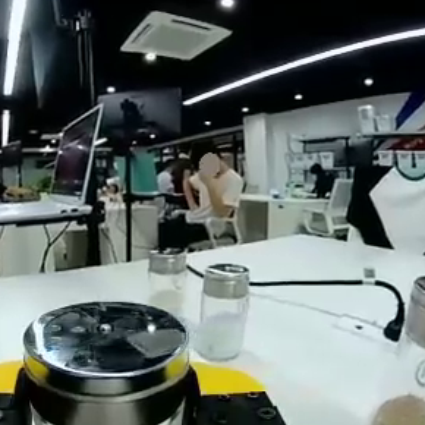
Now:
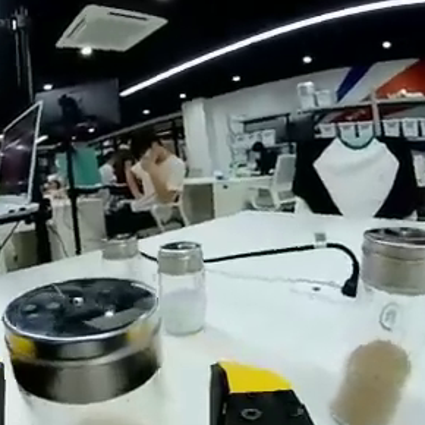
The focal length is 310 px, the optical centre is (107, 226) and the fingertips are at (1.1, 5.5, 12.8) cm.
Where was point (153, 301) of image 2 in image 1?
[186, 336]
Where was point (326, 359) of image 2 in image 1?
[355, 403]
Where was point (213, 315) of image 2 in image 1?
[251, 341]
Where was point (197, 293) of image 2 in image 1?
[238, 318]
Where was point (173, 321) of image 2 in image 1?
[210, 345]
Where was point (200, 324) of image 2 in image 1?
[236, 350]
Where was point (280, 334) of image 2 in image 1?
[315, 371]
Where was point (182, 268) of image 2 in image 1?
[227, 292]
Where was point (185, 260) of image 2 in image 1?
[231, 284]
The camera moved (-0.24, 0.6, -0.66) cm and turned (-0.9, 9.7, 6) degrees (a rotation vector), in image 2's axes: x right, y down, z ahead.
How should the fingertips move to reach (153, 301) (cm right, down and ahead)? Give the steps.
In image 1: (186, 336)
Lens distortion: too large to triangulate
Depth ≈ 9.7 cm
Right of the camera = (x - centre x) × depth / focal length = (153 - 107) × 9.7 / 310 = 1.4 cm
Down from the camera = (y - centre y) × depth / focal length = (301 - 226) × 9.7 / 310 = 2.3 cm
From the fingertips = (right, down, depth) - fingertips = (1.4, 2.3, 9.7) - (1.1, 5.5, 12.8) = (0.3, -3.2, -3.1) cm
Would closing now pinch that exact spot? no
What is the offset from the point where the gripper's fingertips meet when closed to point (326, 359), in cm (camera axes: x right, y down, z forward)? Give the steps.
In image 1: (355, 403)
Lens distortion: too large to triangulate
Depth ≈ 19.4 cm
Right of the camera ≈ 18.4 cm
Down from the camera ≈ 11.2 cm
From the fingertips = (right, down, depth) - fingertips = (18.4, 11.2, 19.4) - (1.1, 5.5, 12.8) = (17.3, 5.7, 6.6) cm
Would closing now pinch that exact spot? no
